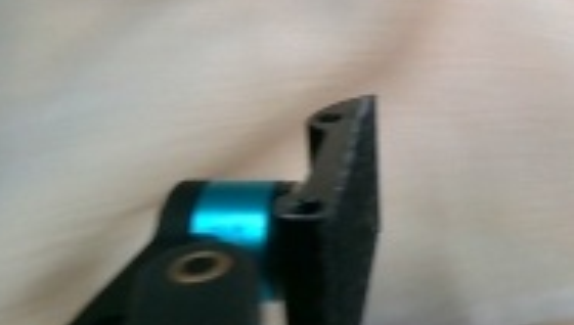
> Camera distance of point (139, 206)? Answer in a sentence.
The camera sees point (139, 206) at a depth of 19.7cm.
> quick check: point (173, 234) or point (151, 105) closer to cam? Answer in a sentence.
Looking at point (173, 234) and point (151, 105), what sits nearer the lens is point (173, 234).
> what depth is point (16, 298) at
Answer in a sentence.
Looking through the camera, point (16, 298) is about 18.9cm away.
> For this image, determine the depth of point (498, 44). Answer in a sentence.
Looking through the camera, point (498, 44) is about 20.8cm away.
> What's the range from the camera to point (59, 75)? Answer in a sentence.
In this image, the depth of point (59, 75) is roughly 22.4cm.
